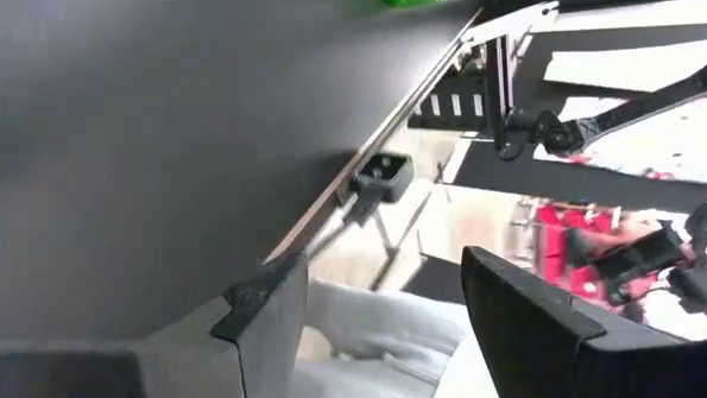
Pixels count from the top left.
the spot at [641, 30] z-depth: 126.1 in.
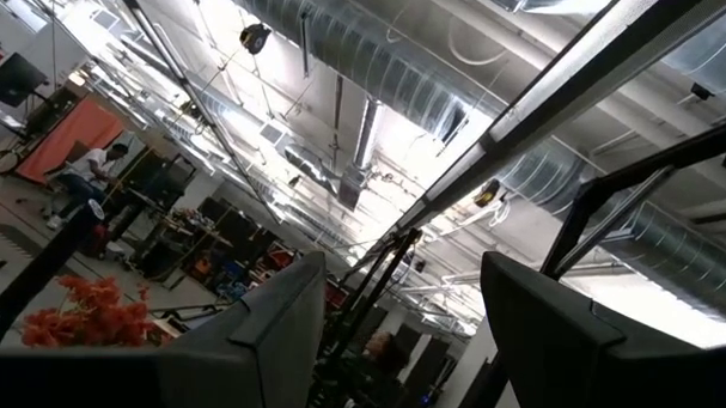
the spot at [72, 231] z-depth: 93.2 in.
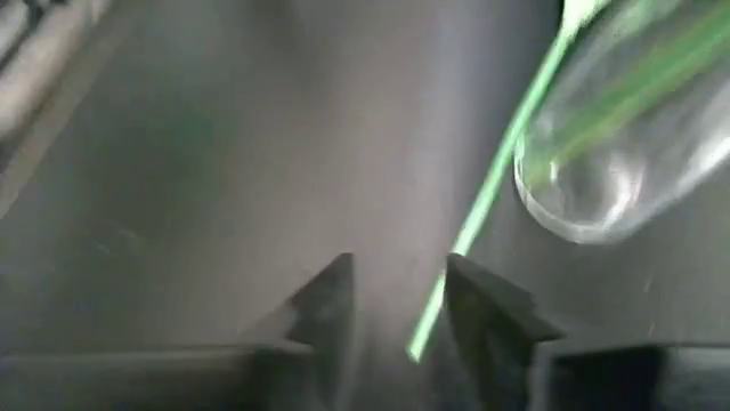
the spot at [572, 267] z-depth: 5.8 in.
